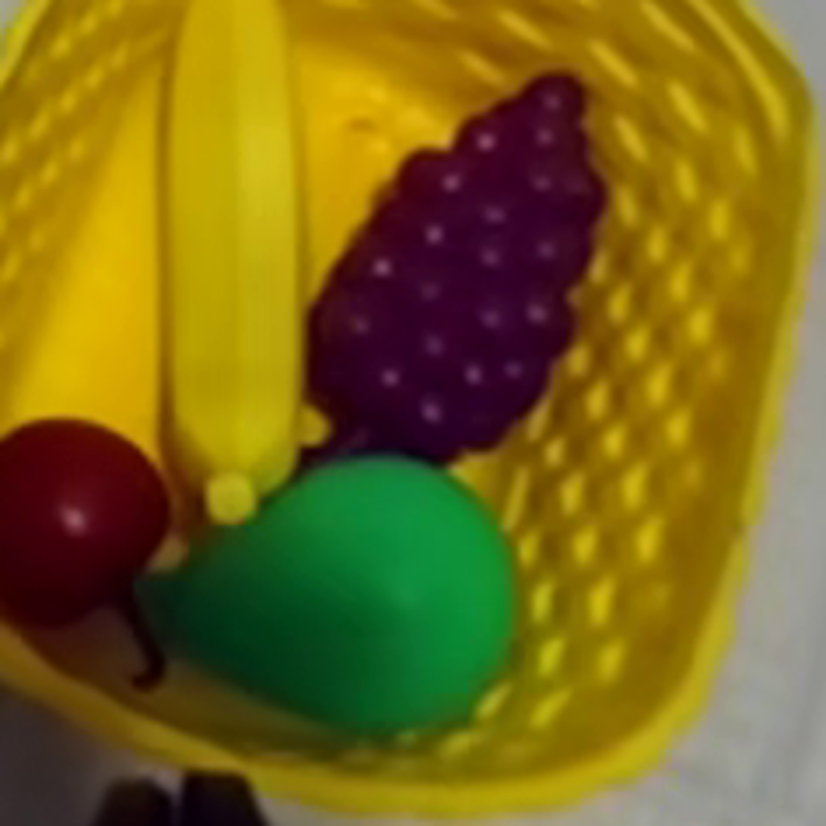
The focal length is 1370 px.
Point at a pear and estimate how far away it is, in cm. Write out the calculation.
Location: (348, 596)
Endpoints: (275, 494), (419, 734)
Apparent size = sqrt((419 - 275)**2 + (734 - 494)**2) = 280 px
Actual size ~ 6.0 cm
Distance from the camera = focal length * actual size / apparent size = 1370 * 6.0 / 280 = 29.4 cm
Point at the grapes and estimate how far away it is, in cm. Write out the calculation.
Location: (460, 267)
Endpoints: (363, 225), (576, 331)
Apparent size = sqrt((576 - 363)**2 + (331 - 225)**2) = 238 px
Actual size ~ 5.9 cm
Distance from the camera = focal length * actual size / apparent size = 1370 * 5.9 / 238 = 34.0 cm
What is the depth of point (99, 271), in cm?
34.3
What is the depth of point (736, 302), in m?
0.302
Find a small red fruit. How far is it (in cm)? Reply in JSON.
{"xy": [64, 519], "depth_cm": 28.5}
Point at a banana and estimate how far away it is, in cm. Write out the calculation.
Location: (229, 201)
Endpoints: (162, 231), (299, 231)
Apparent size = 299 - 162 = 137 px
Actual size ~ 3.4 cm
Distance from the camera = focal length * actual size / apparent size = 1370 * 3.4 / 137 = 34.0 cm
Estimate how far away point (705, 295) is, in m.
0.312
